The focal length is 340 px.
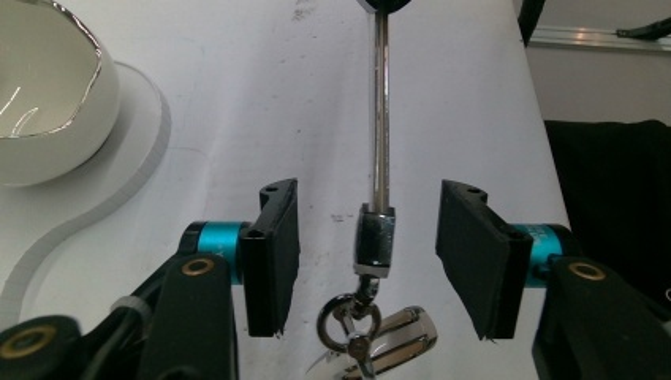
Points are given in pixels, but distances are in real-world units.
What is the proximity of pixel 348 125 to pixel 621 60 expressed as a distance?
1.437 m

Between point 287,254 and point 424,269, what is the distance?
16.3cm

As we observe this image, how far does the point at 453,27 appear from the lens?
1.083 feet

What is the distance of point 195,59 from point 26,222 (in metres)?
0.193

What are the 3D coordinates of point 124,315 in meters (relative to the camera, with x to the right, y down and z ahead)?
(-0.041, 0.025, 0.067)

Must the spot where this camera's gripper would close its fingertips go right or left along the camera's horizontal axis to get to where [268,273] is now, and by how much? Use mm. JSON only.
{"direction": "left", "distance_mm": 25}

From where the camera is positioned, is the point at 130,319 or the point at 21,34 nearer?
the point at 130,319

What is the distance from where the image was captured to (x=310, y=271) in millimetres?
236

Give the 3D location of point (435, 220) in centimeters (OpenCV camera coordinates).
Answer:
(7.2, 2.2, 24.7)

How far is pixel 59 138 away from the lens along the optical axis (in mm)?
214

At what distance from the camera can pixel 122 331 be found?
0.064 m

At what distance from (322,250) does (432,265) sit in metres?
0.077

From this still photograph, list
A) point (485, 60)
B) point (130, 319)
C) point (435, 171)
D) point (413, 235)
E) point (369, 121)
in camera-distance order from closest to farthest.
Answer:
1. point (130, 319)
2. point (413, 235)
3. point (435, 171)
4. point (369, 121)
5. point (485, 60)

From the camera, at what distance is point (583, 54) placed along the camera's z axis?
1.247 meters

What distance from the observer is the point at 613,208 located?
1.155 feet

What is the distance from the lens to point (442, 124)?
11.12 inches

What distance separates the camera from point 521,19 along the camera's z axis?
32.9 centimetres

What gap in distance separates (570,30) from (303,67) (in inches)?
55.64

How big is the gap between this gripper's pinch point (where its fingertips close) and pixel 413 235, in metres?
0.140

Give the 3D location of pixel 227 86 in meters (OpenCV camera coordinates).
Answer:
(-0.099, -0.095, 0.313)

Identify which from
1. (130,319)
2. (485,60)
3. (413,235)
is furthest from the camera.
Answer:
(485,60)

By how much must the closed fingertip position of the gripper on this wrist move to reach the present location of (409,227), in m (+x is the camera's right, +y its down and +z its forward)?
(0.043, 0.019, 0.133)

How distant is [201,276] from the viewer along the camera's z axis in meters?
0.067

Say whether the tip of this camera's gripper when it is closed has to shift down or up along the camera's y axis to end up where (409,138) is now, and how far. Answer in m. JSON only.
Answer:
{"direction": "up", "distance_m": 0.049}

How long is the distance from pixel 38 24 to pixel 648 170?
21.83 inches

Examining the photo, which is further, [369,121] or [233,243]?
[369,121]

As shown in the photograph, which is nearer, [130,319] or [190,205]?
[130,319]
